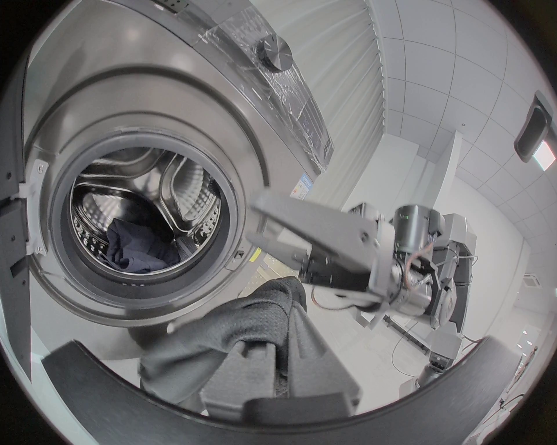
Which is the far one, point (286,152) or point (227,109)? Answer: Point (286,152).
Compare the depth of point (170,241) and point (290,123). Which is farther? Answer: Point (170,241).
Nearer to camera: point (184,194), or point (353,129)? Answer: Point (184,194).
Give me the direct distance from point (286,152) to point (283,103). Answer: 9.2 centimetres.
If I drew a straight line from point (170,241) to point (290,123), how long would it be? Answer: 53.2 centimetres.
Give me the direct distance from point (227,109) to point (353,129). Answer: 175.3 centimetres.
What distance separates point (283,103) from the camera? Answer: 20.0 centimetres.
